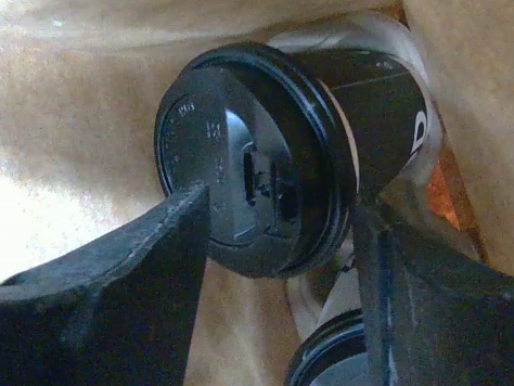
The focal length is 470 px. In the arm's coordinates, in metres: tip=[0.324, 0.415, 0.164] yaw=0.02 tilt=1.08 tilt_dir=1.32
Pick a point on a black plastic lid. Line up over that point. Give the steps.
Black plastic lid: pixel (251, 138)
Spot straight below the gripper: (280, 194)
Offset right in the image ≈ -0.012 m
Offset up in the image ≈ 0.017 m
Image right, in the arm's axes = (cos(yaw), sin(yaw)) = (cos(0.02), sin(0.02)) = (1.000, 0.020)
Image up, in the arm's axes = (-sin(yaw), cos(yaw)) = (-0.020, 1.000)
Move = offset right × image right + offset up × image up = -0.012 × (1.000, 0.020) + 0.017 × (-0.020, 1.000) = (-0.012, 0.017) m
New position = tip + move = (0.324, 0.415) + (-0.012, 0.017) = (0.312, 0.432) m
Distance to move = √((-0.012)² + 0.017²) = 0.021 m
Lined up before the move (within 0.02 m)? 0.021 ≥ 0.02, so no
